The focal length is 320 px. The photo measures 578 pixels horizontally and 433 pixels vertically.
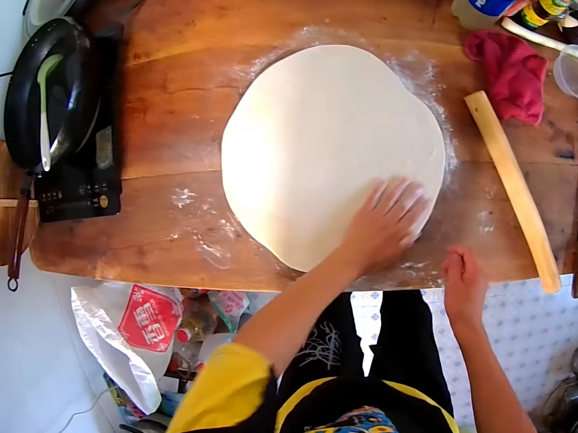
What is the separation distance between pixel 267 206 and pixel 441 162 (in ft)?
0.987

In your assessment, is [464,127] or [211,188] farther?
[211,188]

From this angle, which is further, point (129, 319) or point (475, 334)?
point (129, 319)

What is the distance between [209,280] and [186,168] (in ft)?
0.684

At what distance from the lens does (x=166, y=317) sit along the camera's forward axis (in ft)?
2.960

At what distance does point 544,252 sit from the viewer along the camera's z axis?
44.3cm

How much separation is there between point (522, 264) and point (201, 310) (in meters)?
1.085

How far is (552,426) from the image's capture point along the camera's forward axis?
3.638 ft

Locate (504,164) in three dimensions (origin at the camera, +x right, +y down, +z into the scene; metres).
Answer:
(0.350, -0.088, 0.436)

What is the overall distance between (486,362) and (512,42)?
0.543 m

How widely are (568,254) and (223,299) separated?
1094 millimetres

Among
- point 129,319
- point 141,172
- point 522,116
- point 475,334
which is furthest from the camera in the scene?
point 129,319

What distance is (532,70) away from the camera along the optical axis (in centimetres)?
41.7

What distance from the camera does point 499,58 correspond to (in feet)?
1.371

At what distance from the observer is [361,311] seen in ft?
4.174

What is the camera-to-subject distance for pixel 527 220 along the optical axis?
445 millimetres

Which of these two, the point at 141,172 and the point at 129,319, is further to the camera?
the point at 129,319

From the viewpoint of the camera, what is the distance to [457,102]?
459 mm

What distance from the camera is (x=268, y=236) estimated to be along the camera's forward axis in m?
0.550

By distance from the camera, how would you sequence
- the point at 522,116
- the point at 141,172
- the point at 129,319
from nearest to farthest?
1. the point at 522,116
2. the point at 141,172
3. the point at 129,319

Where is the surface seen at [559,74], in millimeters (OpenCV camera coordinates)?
(476, -272, 389)

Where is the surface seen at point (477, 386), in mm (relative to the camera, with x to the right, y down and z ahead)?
(233, 232, 326)

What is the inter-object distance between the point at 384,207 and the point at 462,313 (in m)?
0.207
